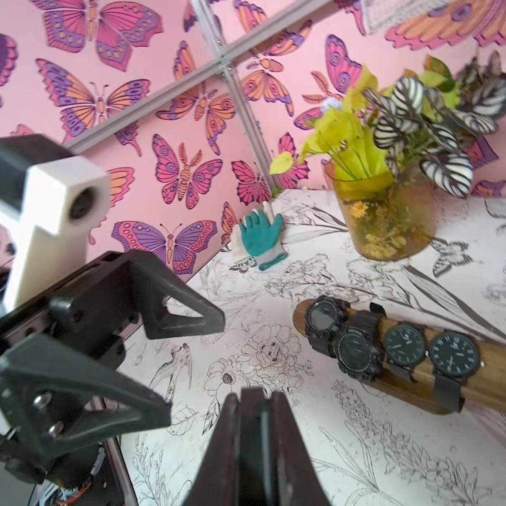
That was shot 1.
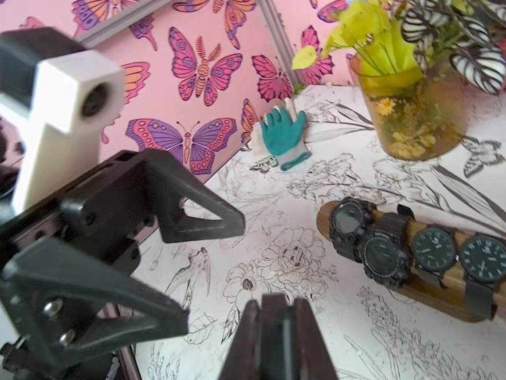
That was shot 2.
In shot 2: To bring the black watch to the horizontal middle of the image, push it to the left.
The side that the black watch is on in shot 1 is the right.
